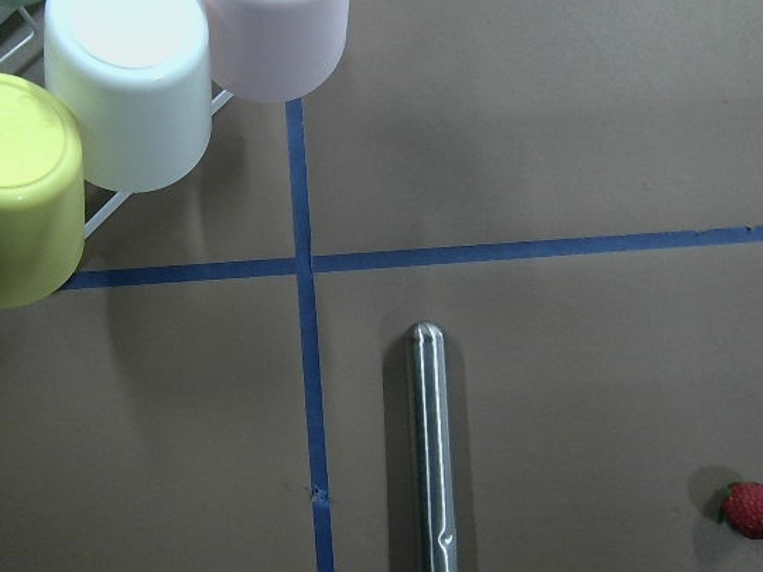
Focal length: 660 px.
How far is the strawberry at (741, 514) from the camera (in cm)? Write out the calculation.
True size ≈ 2.8 cm
Edge pixels: (741, 483), (741, 534)
Apparent size = 534 − 483 = 51 px
Distance = focal length × true size ÷ apparent size = 660 × 2.8 ÷ 51 = 36.2 cm
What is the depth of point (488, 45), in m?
0.39
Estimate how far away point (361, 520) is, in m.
0.38
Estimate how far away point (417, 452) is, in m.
0.37
